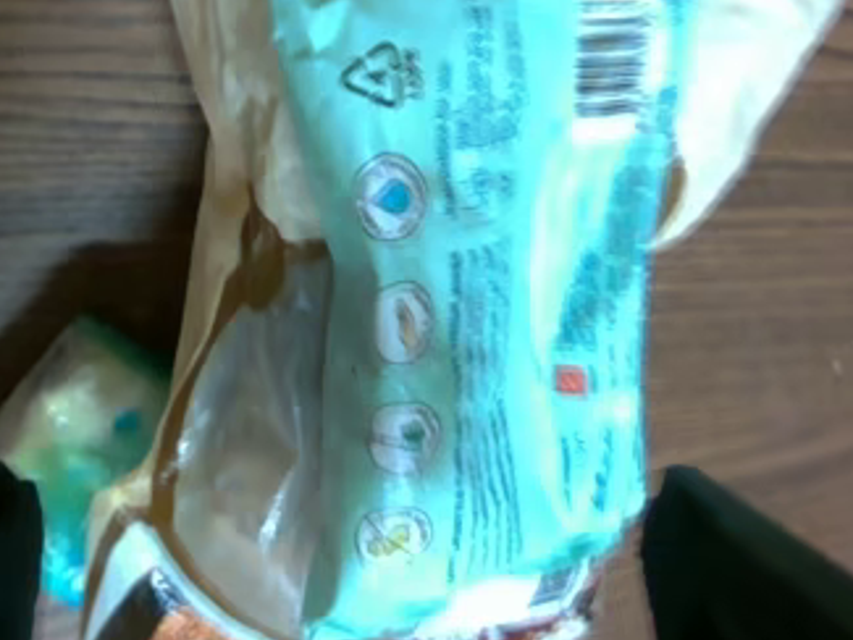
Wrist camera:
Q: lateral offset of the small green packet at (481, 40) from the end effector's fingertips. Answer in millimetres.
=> Roughly 24 millimetres to the right for the small green packet at (481, 40).
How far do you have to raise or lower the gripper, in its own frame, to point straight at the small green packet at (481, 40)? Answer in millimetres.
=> The up/down move of the end effector in its own frame that lines it up with the small green packet at (481, 40) is 39 millimetres up.
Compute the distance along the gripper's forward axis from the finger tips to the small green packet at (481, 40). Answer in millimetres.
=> About 54 millimetres.
